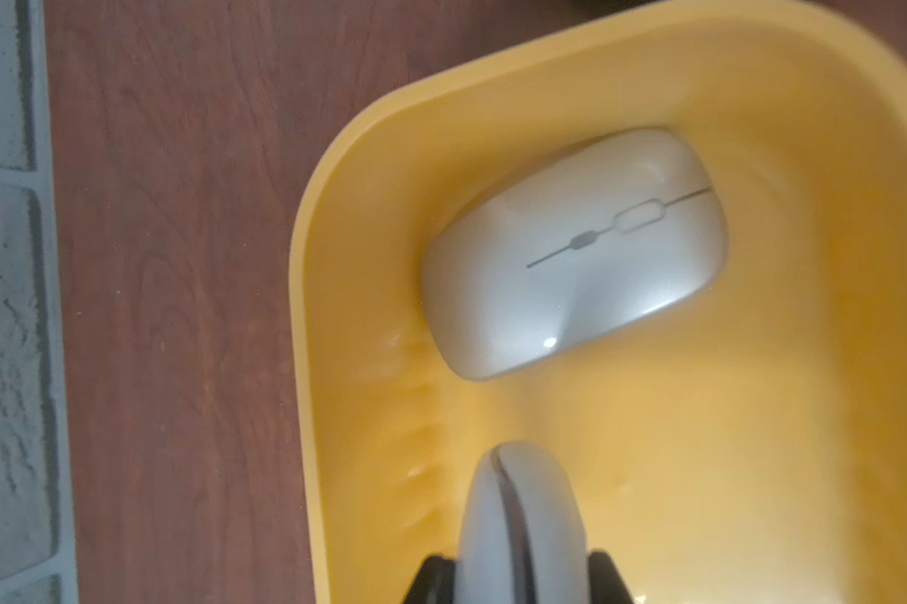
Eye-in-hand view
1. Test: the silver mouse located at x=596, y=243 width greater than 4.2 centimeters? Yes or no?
Yes.
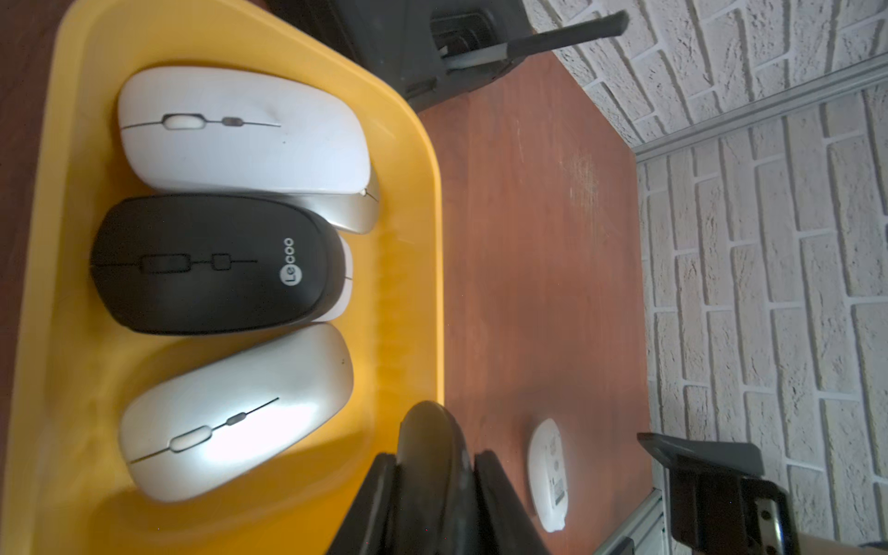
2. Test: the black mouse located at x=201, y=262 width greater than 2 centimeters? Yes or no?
Yes.
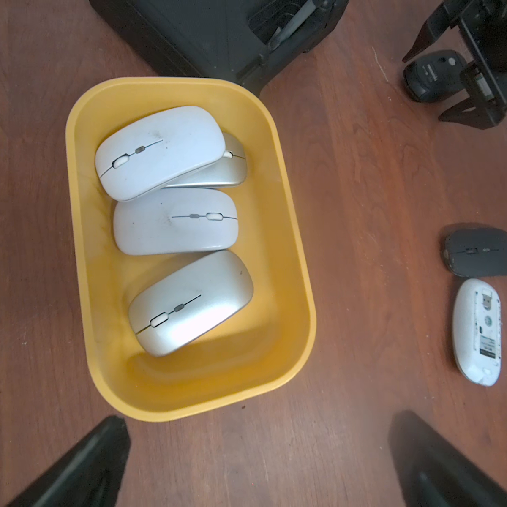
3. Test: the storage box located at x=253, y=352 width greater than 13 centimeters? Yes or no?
Yes.
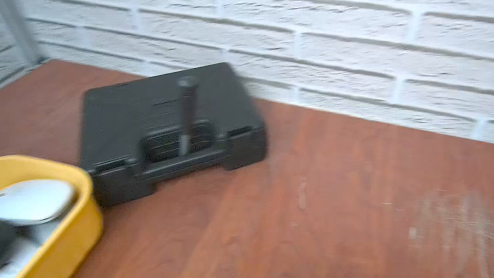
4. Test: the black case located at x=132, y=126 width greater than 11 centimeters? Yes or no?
Yes.
